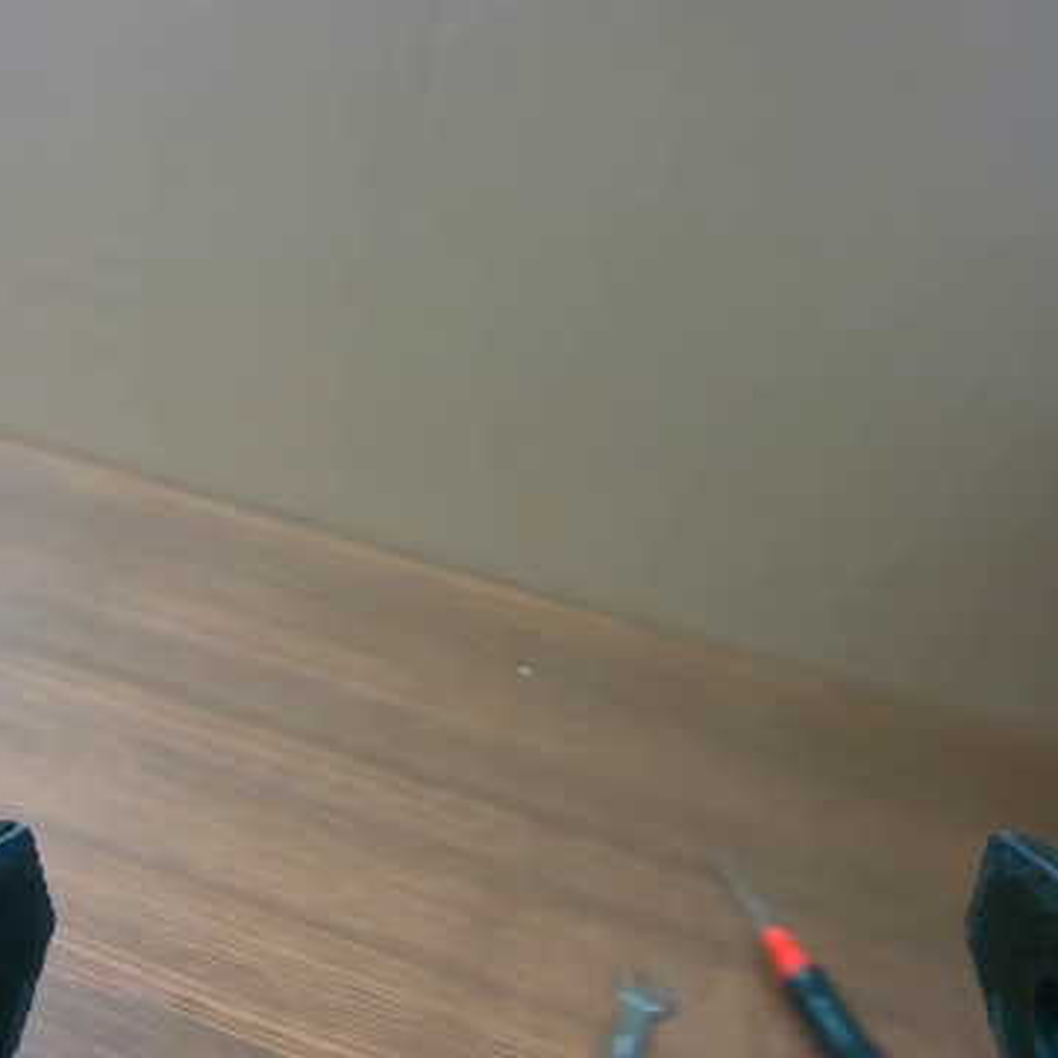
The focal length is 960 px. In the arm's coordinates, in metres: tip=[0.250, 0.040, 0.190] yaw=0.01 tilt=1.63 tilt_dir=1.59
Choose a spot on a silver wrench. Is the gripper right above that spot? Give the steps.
Silver wrench: at (645, 1000)
Spot straight below the gripper: below the image
Gap right in the image ≈ 0.097 m
Gap up in the image ≈ 0.186 m
Image right, in the arm's axes = (cos(yaw), sin(yaw)) = (cos(0.01), sin(0.01)) = (1.000, 0.010)
Image up, in the arm's axes = (-sin(yaw), cos(yaw)) = (-0.010, 1.000)
Move = gap right · image right + gap up · image up = 0.097 · (1.000, 0.010) + 0.186 · (-0.010, 1.000) = (0.095, 0.187) m
Target = tip + move = (0.250, 0.040) + (0.095, 0.187) = (0.345, 0.227) m
Length of the move = √(0.095² + 0.187²) = 0.210 m
Lined up (within 0.02 m)? 0.210 ≥ 0.02, so no
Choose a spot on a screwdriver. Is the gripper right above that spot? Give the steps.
Screwdriver: at (827, 1015)
Spot straight below the gripper: below the image
Gap right in the image ≈ 0.161 m
Gap up in the image ≈ 0.179 m
Image right, in the arm's axes = (cos(yaw), sin(yaw)) = (cos(0.01), sin(0.01)) = (1.000, 0.010)
Image up, in the arm's axes = (-sin(yaw), cos(yaw)) = (-0.010, 1.000)
Move = gap right · image right + gap up · image up = 0.161 · (1.000, 0.010) + 0.179 · (-0.010, 1.000) = (0.159, 0.181) m
Target = tip + move = (0.250, 0.040) + (0.159, 0.181) = (0.409, 0.221) m
Length of the move = √(0.159² + 0.181²) = 0.241 m
Lined up (within 0.02 m)? 0.241 ≥ 0.02, so no
